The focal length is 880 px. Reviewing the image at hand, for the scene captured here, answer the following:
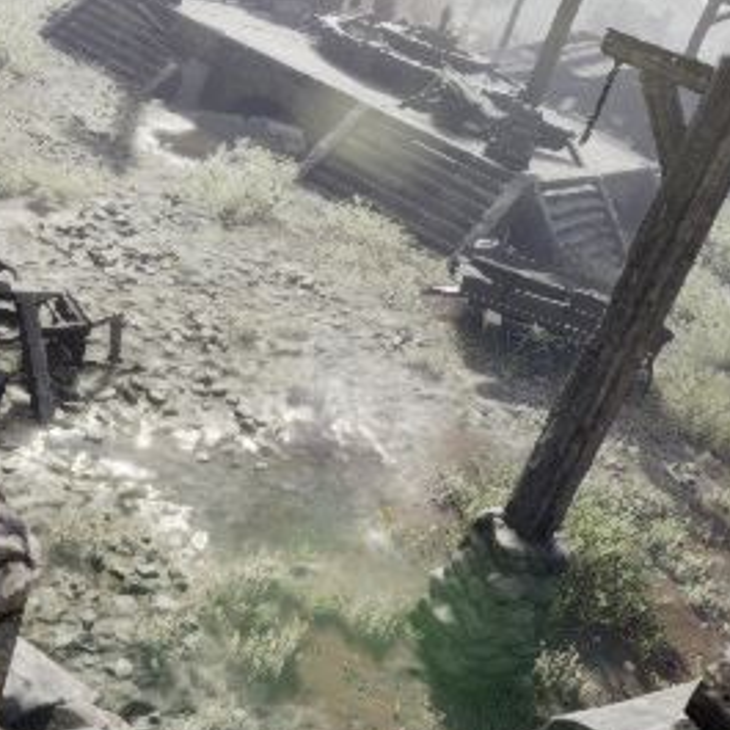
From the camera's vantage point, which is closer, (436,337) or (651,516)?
(651,516)

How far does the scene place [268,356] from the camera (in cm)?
1027

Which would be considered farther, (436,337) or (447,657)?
(436,337)

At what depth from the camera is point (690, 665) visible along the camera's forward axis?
26.7 ft

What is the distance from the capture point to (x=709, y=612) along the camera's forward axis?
894 cm

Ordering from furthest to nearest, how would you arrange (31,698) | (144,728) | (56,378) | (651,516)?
1. (651,516)
2. (56,378)
3. (144,728)
4. (31,698)

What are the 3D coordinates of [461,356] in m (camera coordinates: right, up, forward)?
(1.30, 0.18, 12.06)

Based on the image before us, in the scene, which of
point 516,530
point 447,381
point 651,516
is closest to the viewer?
point 516,530

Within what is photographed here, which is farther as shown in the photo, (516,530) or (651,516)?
(651,516)

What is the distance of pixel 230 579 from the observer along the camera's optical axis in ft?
23.2

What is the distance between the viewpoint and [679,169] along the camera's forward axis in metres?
5.46

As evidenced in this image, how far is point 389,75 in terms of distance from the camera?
20.1 meters

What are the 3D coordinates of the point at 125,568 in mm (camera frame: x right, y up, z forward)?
(-1763, -1442, 6731)

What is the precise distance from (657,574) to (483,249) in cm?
622

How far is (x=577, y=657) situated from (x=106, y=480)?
4054 mm

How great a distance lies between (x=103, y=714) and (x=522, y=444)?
6242 mm

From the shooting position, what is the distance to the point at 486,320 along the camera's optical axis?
1283cm

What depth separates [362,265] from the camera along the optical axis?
544 inches

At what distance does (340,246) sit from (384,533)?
6958 millimetres

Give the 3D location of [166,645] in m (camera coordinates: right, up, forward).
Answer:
(-1.36, -1.86, 6.33)

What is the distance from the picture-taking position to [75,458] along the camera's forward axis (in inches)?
300

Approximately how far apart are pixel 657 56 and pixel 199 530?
504 cm

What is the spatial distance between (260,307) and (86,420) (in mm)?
3633
